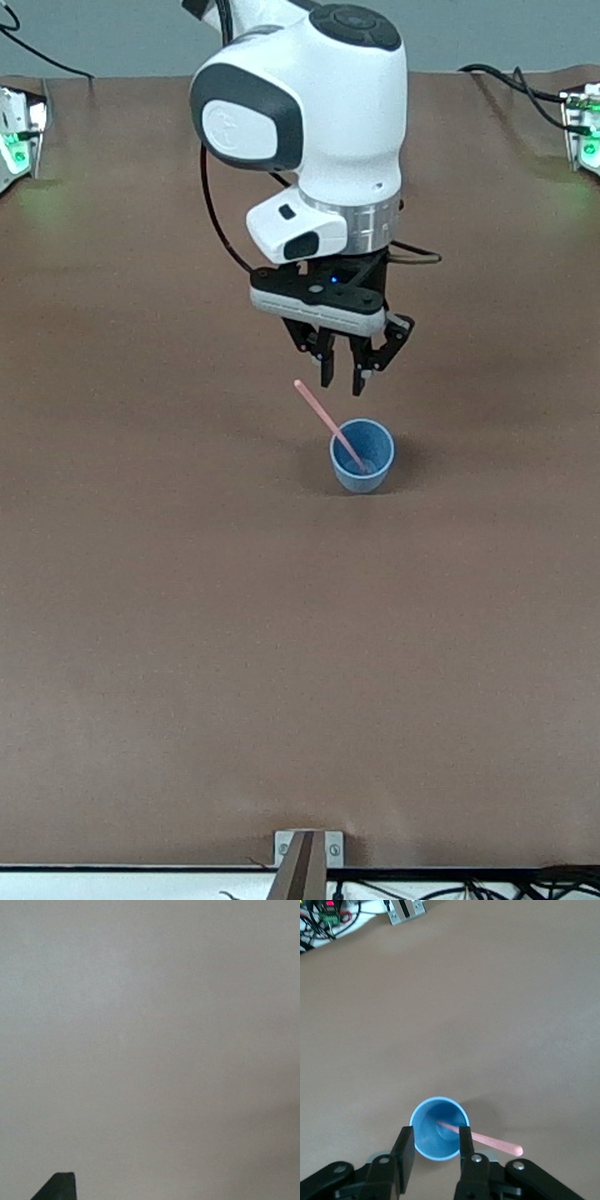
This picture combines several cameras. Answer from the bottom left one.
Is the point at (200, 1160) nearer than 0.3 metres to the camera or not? Nope
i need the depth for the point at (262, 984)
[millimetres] Roughly 589 millimetres
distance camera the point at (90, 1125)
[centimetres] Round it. Roughly 66 centimetres
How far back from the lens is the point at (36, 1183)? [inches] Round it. Roughly 27 inches
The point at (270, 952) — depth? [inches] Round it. Roughly 23 inches
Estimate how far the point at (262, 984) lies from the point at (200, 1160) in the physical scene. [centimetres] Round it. Roughly 29 centimetres
